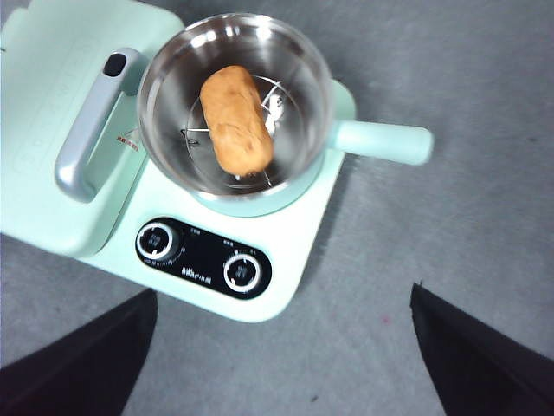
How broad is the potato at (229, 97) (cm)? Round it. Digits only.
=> 4
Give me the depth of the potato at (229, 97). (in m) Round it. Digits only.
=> 0.31
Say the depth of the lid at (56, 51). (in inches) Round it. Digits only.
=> 15
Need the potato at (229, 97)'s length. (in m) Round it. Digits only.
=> 0.09
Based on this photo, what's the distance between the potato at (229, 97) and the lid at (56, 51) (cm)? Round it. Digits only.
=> 20
